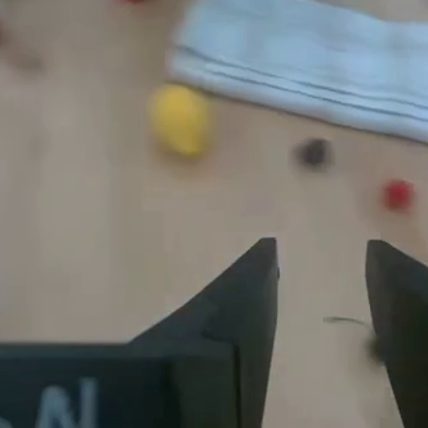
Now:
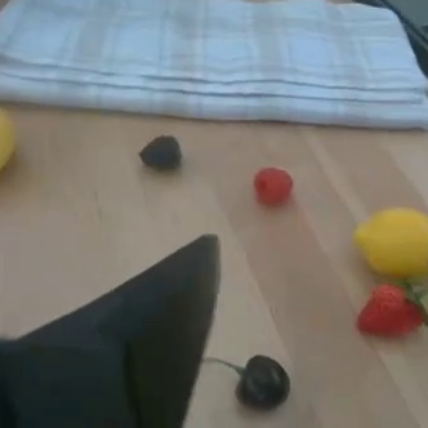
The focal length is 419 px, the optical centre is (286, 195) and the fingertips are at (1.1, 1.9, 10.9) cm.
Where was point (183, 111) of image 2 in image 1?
[331, 117]
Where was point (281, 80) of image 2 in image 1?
[411, 102]
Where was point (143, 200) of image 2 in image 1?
[300, 191]
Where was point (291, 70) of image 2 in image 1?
[419, 94]
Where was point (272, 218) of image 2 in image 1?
[395, 220]
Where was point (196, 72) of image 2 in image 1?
[341, 85]
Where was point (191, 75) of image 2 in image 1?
[337, 86]
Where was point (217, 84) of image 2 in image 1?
[358, 98]
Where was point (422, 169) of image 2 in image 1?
out of view
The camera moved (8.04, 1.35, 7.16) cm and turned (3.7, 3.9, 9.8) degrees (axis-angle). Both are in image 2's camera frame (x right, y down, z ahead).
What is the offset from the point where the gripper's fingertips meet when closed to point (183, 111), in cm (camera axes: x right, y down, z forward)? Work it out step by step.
Same point in image 1: (331, 117)
Lens distortion: small
Corrected for the turn = (331, 117) rotated by (-3.7, -3.9, -9.8) degrees = (291, 141)
Shift in x = 291 - 183 = 108 px
Pixels from centre = 291 - 286 = 5 px
Depth = (focal length * move right - pixels from centre * move ahead) / shift = (419 * 8.04 - 5 * 7.16) / 108 = (3368.76 - 35.8) / 108 = 3332.96 / 108 = 30.9 cm
Right of the camera = (x - centre x) * depth / focal length = (183 - 286) * 30.9 / 419 = -7.6 cm
Down from the camera = (y - centre y) * depth / focal length = (111 - 195) * 30.9 / 419 = -6.2 cm
Offset = (right, down, depth) - fingertips = (-7.6, -6.2, 30.9) - (1.1, 1.9, 10.9) = (-8.7, -8.1, 20.0) cm
If I closed now, would that point be between the fingertips? no
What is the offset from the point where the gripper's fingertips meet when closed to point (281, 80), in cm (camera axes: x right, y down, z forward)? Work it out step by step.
Same point in image 1: (411, 102)
Lens distortion: small
Corrected for the turn = (411, 102) rotated by (-3.7, -3.9, -9.8) degrees = (364, 114)
Shift in x = 364 - 281 = 83 px
Pixels from centre = 364 - 286 = 78 px
Depth = (focal length * move right - pixels from centre * move ahead) / shift = (419 * 8.04 - 78 * 7.16) / 83 = (3368.76 - 558.48) / 83 = 2810.28 / 83 = 33.9 cm
Right of the camera = (x - centre x) * depth / focal length = (281 - 286) * 33.9 / 419 = -0.4 cm
Down from the camera = (y - centre y) * depth / focal length = (80 - 195) * 33.9 / 419 = -9.3 cm
Offset = (right, down, depth) - fingertips = (-0.4, -9.3, 33.9) - (1.1, 1.9, 10.9) = (-1.5, -11.2, 23.0) cm
If I closed now, would that point be between the fingertips? no
